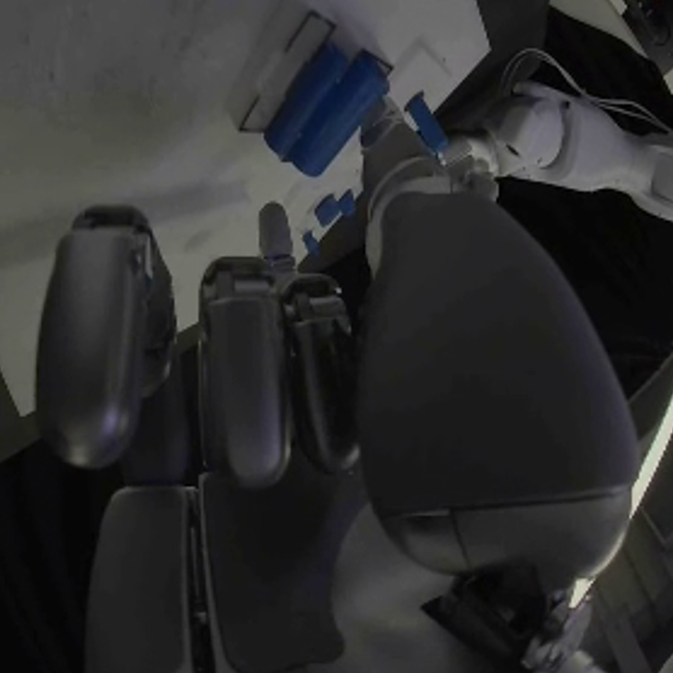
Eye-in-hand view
Prompt: How much distance lies between the block at <332, 102> and the spot at <630, 153>, point to point?
(A) 781 mm (B) 1122 mm (C) 543 mm
Response: (C) 543 mm

Prompt: I'd like to know the distance between the spot at <628, 221> and the spot at <100, 54>.
(A) 1523 mm (B) 316 mm (C) 694 mm
Response: (A) 1523 mm

Prompt: What's the camera depth reading for the block at <332, 102>?
(A) 131 mm (B) 244 mm
Response: (A) 131 mm

Prompt: Depth to the spot at <637, 262>, please.
(A) 1532 mm (B) 953 mm
Response: (B) 953 mm

